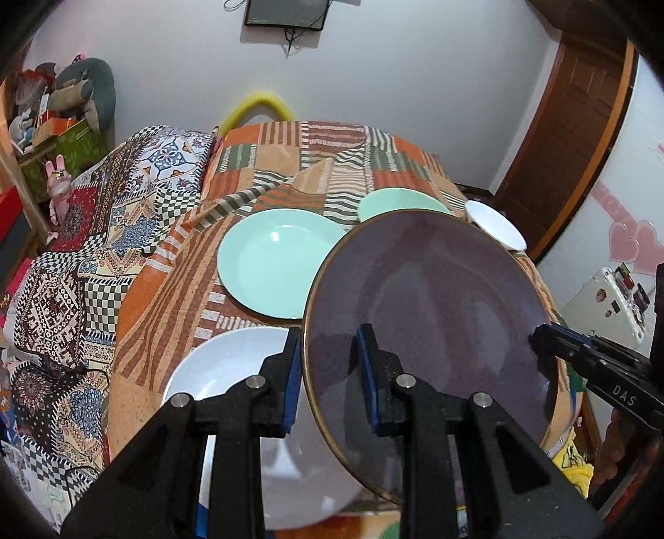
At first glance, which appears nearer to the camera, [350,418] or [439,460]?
[439,460]

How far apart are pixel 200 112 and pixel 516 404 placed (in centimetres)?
158.4

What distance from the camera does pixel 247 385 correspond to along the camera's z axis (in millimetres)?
74

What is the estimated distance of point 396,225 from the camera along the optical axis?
158 mm

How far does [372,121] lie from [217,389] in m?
1.61

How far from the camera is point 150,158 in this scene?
1.550ft

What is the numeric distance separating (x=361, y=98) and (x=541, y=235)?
1704mm

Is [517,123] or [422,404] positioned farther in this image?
[517,123]

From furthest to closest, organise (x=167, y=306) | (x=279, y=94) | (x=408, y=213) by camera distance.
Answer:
(x=279, y=94) → (x=167, y=306) → (x=408, y=213)

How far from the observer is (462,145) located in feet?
5.43

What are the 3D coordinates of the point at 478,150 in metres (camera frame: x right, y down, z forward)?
(1.209, -0.984, 1.720)

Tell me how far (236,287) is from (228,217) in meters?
0.15

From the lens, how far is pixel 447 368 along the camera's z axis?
136mm

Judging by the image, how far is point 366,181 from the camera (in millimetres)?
526

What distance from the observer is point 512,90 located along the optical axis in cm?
127.6

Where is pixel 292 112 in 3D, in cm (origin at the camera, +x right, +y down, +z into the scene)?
(-23.2, -88.0, 123.6)

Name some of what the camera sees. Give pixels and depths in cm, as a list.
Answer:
- mint plate (278, 265): 31.8 cm
- white plate (233, 373): 21.3 cm
- purple plate (436, 311): 15.3 cm

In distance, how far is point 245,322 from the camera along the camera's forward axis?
259 millimetres
